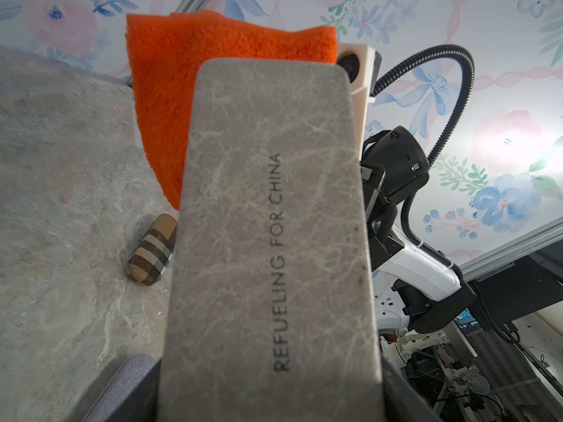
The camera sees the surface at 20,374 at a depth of 241 millimeters.
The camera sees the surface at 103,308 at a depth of 337 millimeters.
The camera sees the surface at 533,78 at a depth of 569 millimeters.
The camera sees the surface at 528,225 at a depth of 664 millimeters.
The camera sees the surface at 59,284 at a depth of 310 millimeters.
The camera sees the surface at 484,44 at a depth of 566 millimeters.
